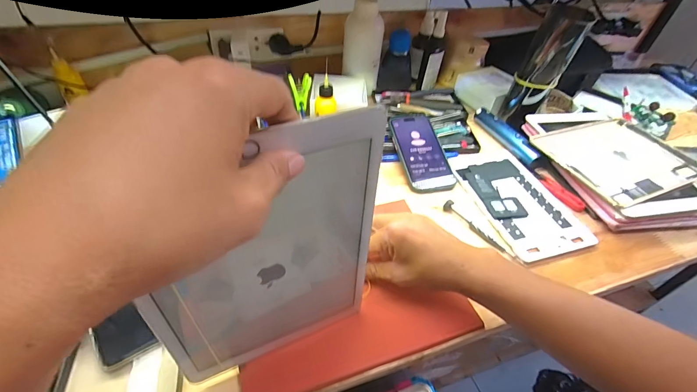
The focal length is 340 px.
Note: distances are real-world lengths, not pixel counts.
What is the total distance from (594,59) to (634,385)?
66.5cm

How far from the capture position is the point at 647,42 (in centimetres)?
87.2

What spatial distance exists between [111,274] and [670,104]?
0.988 metres

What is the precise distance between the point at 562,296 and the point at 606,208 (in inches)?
9.50

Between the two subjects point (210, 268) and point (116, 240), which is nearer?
point (116, 240)

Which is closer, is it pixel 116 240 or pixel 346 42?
pixel 116 240

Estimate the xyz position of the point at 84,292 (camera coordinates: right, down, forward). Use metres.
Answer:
(-0.072, 0.026, 0.093)

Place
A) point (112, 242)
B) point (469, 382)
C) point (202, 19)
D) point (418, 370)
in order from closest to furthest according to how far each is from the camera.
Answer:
point (112, 242) → point (202, 19) → point (418, 370) → point (469, 382)

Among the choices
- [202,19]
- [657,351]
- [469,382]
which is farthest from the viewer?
[469,382]

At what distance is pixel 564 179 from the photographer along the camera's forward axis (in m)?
0.526

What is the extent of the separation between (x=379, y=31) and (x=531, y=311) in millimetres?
509

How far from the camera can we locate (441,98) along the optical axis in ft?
2.266

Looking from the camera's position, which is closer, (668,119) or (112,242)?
(112,242)

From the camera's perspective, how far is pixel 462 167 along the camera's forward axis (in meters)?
0.555

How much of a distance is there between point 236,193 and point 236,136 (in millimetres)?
21

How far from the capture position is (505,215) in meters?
0.475

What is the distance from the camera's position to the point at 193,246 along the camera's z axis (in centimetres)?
11.3

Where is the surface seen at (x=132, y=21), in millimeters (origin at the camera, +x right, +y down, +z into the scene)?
(-345, -279, 546)

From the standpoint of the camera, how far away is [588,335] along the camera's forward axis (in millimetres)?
289

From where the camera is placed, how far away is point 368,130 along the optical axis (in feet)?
0.691

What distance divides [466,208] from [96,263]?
466mm

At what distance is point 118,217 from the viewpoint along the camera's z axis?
0.320 feet

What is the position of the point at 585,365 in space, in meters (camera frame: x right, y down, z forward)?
(0.206, 0.147, 0.296)
